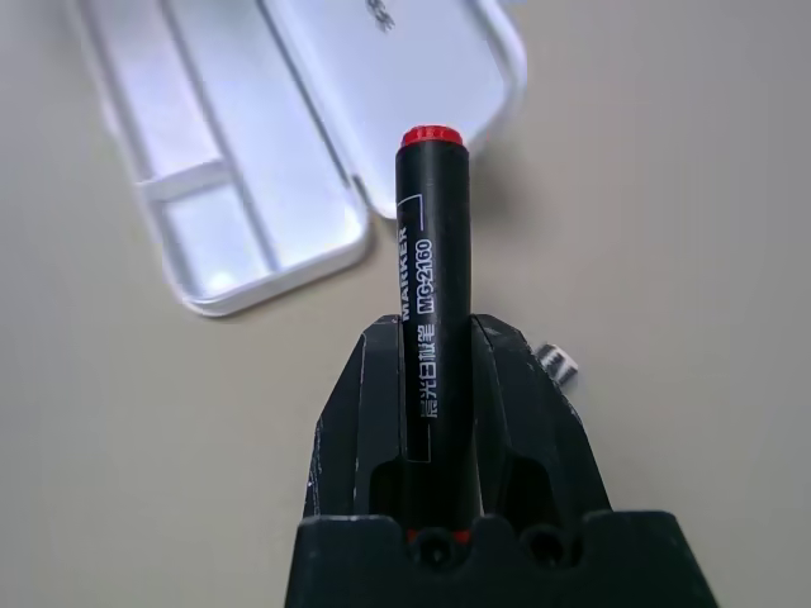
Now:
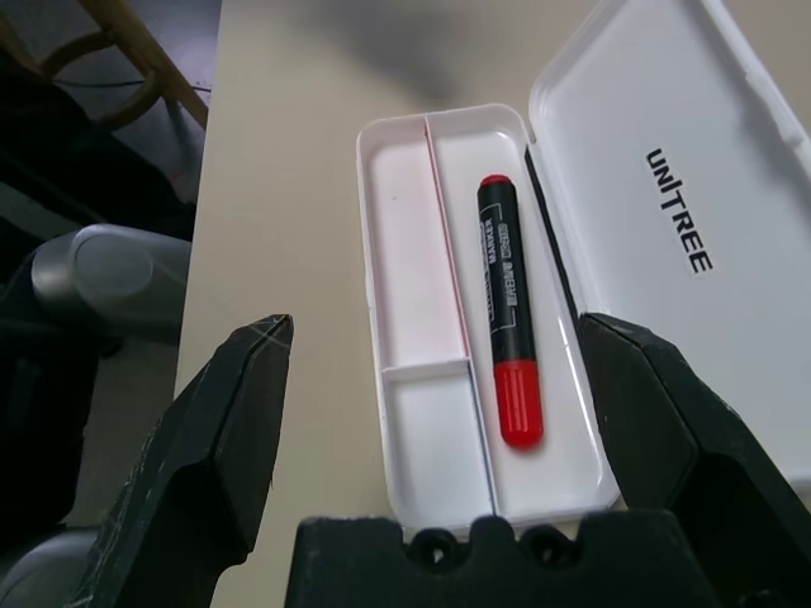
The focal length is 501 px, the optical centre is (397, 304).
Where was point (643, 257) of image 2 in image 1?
[347, 34]
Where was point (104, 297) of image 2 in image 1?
out of view
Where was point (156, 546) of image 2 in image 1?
on the gripper
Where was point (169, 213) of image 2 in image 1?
out of view
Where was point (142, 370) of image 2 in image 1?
out of view
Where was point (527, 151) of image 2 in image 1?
out of view
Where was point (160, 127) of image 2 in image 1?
out of view
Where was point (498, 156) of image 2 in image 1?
out of view
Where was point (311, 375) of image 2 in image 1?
[77, 216]
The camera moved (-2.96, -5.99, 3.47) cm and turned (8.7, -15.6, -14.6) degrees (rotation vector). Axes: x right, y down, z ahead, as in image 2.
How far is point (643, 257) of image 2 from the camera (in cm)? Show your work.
Same point in image 1: (347, 34)
Lens distortion: small
Without the rotation = (347, 34) rotated by (-8.7, 15.6, 14.6) degrees = (540, 133)
Parallax in y = 133 - 257 = -124 px
Pixels from centre = 133 - 304 = -171 px
Depth = (focal length * move down - pixels from centre * move ahead) / parallax = (501 * (-5.99) - (-171) * 3.47) / (-124) = (-3000.99 - (-593.37)) / (-124) = -2407.62 / (-124) = 19.4 cm
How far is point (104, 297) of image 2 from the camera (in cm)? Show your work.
Same point in image 1: out of view, so can't triangulate
Estimated depth ~ 37.9 cm
